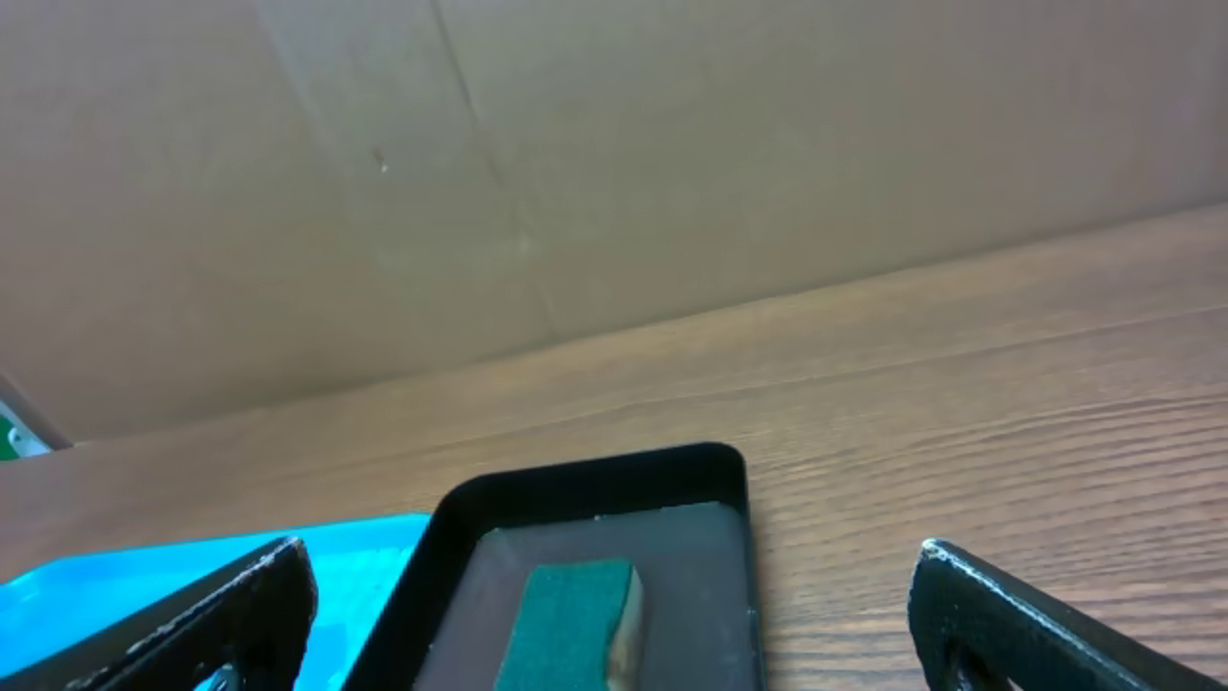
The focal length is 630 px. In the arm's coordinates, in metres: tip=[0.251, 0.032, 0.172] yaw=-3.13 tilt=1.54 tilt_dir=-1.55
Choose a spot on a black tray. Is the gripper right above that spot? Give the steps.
Black tray: pixel (547, 498)
Where the gripper would land: below the picture
Error right in the picture ~ -0.089 m
Error up in the picture ~ 0.238 m
Picture right, in the arm's axes = (cos(yaw), sin(yaw)) = (cos(-3.13), sin(-3.13)) = (-1.000, -0.012)
Picture up, in the arm's axes = (-sin(yaw), cos(yaw)) = (0.012, -1.000)
Move = error right * picture right + error up * picture up = -0.089 * (-1.000, -0.012) + 0.238 * (0.012, -1.000) = (0.092, -0.237) m
Goal = tip + move = (0.251, 0.032) + (0.092, -0.237) = (0.343, -0.205) m
Length of the move = sqrt(0.092**2 + (-0.237)**2) = 0.254 m
Lined up (within 0.02 m)? 0.254 >= 0.02, so no
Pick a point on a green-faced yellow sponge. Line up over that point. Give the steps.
Green-faced yellow sponge: pixel (572, 645)
Where the gripper would land: below the picture
Error right in the picture ~ -0.061 m
Error up in the picture ~ 0.114 m
Picture right, in the arm's axes = (cos(yaw), sin(yaw)) = (cos(-3.13), sin(-3.13)) = (-1.000, -0.012)
Picture up, in the arm's axes = (-sin(yaw), cos(yaw)) = (0.012, -1.000)
Move = error right * picture right + error up * picture up = -0.061 * (-1.000, -0.012) + 0.114 * (0.012, -1.000) = (0.062, -0.113) m
Goal = tip + move = (0.251, 0.032) + (0.062, -0.113) = (0.313, -0.081) m
Length of the move = sqrt(0.062**2 + (-0.113)**2) = 0.129 m
Already lined up (within 0.02 m)? 0.129 >= 0.02, so no
